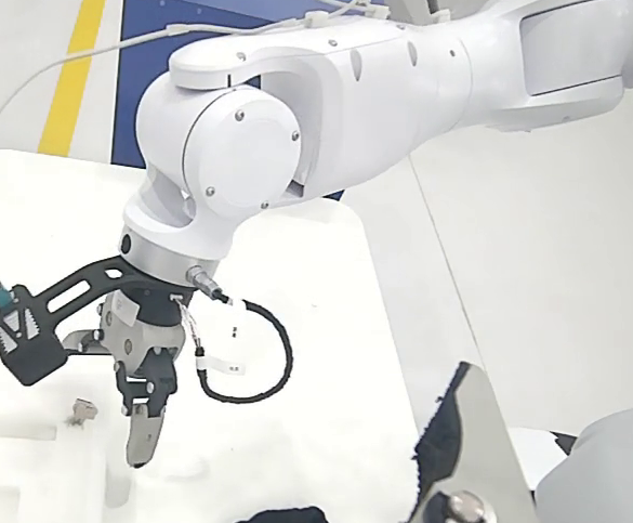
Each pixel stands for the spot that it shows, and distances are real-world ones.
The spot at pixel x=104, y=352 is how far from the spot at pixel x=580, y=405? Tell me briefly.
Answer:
Just about 169.5 cm.
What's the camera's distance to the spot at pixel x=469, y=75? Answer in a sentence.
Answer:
It's about 38.5 cm away.
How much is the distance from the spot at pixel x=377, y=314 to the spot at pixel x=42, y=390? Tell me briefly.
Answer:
Straight line: 46.2 cm.
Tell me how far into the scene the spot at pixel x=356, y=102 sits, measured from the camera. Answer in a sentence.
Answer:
The spot at pixel x=356, y=102 sits about 34.0 cm away.
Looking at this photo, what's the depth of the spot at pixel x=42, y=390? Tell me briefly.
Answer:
45.7 cm from the camera.
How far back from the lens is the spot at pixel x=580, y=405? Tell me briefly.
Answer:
Approximately 173.7 cm.
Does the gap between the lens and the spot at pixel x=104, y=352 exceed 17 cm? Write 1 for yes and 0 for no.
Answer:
1
